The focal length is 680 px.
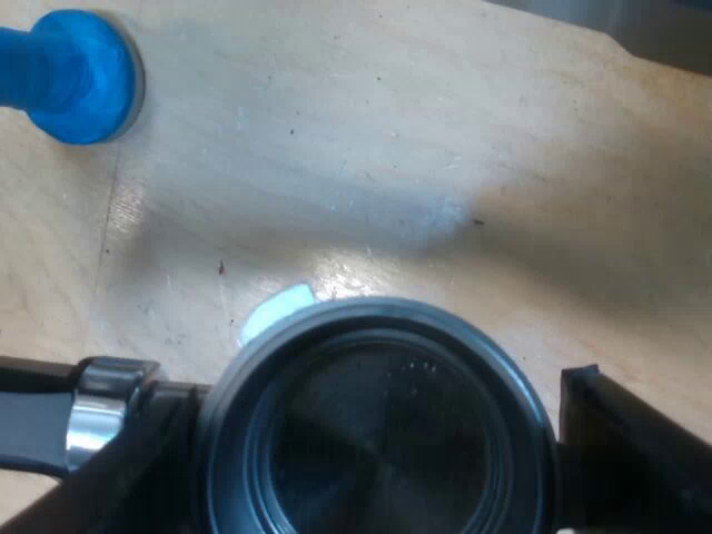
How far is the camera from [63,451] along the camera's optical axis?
14.3 cm

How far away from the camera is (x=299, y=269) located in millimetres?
263

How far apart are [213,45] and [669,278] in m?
0.183

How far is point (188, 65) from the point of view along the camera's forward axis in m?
0.261

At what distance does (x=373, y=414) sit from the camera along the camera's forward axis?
12.3cm

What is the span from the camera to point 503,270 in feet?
0.792

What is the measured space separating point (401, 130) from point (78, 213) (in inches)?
5.55

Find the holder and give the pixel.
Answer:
(378,334)

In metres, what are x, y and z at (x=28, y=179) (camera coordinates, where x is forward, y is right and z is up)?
(0.289, -0.142, 0.042)

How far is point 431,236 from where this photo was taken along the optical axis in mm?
246

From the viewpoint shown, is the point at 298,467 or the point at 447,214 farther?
the point at 447,214

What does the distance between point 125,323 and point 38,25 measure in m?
0.120

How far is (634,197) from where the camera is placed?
0.742 feet

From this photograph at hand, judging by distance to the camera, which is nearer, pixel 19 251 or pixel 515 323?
pixel 515 323

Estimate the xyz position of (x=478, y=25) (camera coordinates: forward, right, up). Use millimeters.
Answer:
(230, 38, 86)

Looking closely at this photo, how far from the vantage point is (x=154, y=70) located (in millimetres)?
265

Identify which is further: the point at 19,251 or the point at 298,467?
the point at 19,251

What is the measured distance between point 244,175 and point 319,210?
3.3 centimetres
